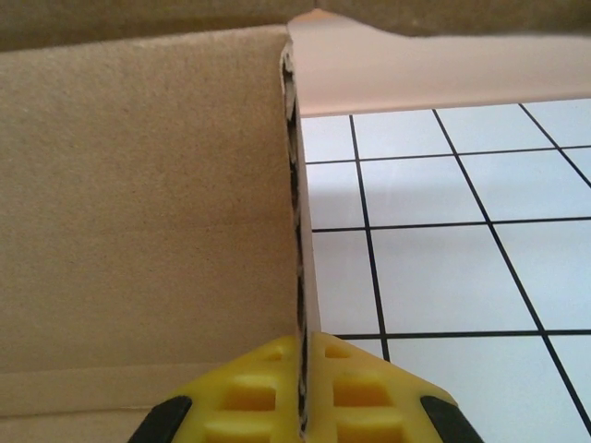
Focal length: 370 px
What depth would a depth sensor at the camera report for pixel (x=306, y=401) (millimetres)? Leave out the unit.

61

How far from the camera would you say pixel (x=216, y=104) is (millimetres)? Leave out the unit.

75

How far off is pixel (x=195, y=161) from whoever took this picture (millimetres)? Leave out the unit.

84

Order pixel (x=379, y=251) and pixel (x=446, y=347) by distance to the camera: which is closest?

pixel (x=446, y=347)

